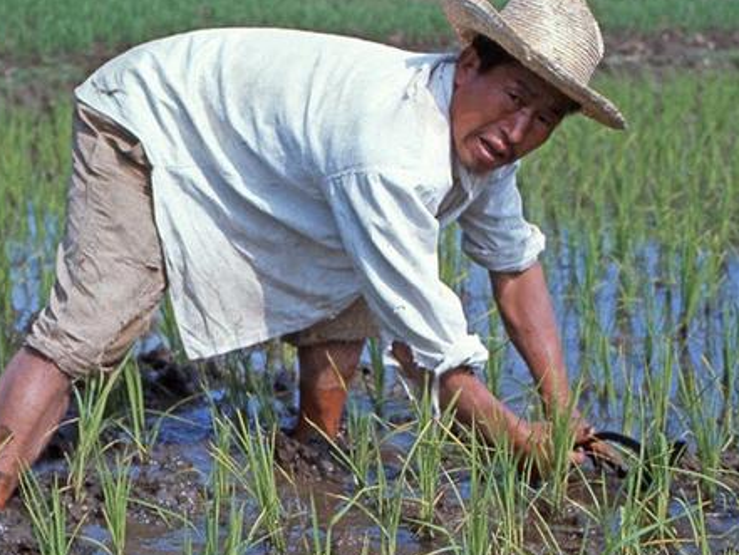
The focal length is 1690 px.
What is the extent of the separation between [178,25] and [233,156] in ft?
29.8

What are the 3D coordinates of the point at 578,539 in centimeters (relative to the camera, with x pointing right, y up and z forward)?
(41, -51, 331)

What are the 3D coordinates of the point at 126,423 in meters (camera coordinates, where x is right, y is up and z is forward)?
(-0.57, -0.34, 3.93)

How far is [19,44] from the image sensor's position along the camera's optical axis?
442 inches

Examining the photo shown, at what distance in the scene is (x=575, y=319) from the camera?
16.3ft

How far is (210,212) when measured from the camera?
3425mm

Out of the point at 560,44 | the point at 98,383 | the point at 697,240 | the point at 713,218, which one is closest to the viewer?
the point at 560,44

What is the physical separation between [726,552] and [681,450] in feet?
1.79

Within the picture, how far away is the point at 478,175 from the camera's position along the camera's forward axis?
3211 millimetres

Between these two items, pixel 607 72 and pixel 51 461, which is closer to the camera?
pixel 51 461

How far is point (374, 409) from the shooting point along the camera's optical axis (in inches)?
159

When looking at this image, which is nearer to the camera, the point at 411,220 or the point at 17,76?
the point at 411,220

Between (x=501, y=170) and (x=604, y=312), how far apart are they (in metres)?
1.79

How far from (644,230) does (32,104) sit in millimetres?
4605

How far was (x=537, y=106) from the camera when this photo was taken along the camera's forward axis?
10.0ft

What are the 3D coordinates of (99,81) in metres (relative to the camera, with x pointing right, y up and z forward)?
(-0.56, 0.40, 3.48)

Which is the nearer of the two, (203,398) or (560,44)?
(560,44)

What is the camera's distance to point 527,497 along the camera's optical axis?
3381mm

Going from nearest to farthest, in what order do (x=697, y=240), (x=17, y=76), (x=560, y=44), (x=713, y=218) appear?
(x=560, y=44)
(x=697, y=240)
(x=713, y=218)
(x=17, y=76)

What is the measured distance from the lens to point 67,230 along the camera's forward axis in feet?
11.5

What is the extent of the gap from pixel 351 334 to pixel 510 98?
0.86m

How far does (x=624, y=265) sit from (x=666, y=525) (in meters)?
1.94

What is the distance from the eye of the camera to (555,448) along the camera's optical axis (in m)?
3.24
